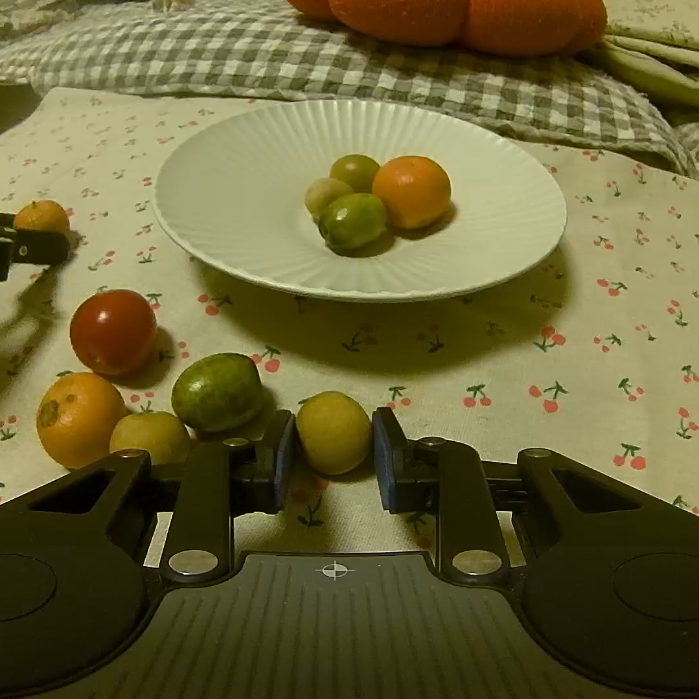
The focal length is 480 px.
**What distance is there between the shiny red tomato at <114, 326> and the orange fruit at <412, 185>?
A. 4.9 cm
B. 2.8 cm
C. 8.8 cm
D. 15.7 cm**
D. 15.7 cm

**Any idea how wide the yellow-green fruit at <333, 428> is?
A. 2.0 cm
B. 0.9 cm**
A. 2.0 cm

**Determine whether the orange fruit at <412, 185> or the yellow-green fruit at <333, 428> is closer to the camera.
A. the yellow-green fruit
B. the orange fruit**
A. the yellow-green fruit

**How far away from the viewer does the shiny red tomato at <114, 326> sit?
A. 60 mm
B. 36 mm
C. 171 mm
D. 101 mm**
C. 171 mm

